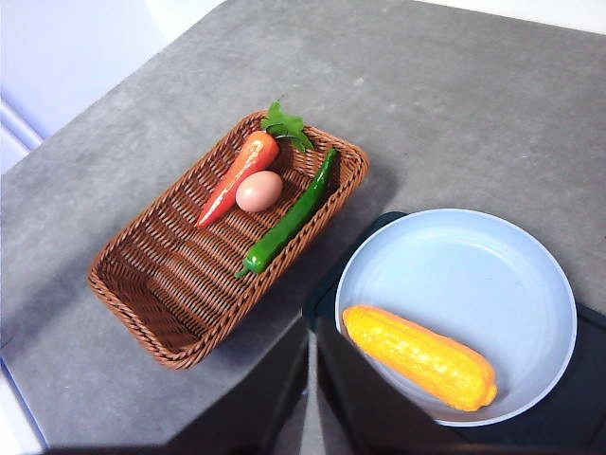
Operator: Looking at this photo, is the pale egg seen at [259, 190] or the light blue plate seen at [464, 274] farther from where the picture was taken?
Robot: the pale egg
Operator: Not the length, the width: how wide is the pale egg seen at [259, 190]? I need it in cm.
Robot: 6 centimetres
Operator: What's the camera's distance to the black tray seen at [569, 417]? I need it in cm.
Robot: 33 centimetres
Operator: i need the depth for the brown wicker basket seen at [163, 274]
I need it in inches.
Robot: 20 inches
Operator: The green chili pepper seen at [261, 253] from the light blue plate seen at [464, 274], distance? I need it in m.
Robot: 0.20 metres
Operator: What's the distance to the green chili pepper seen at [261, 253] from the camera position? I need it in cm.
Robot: 44 centimetres
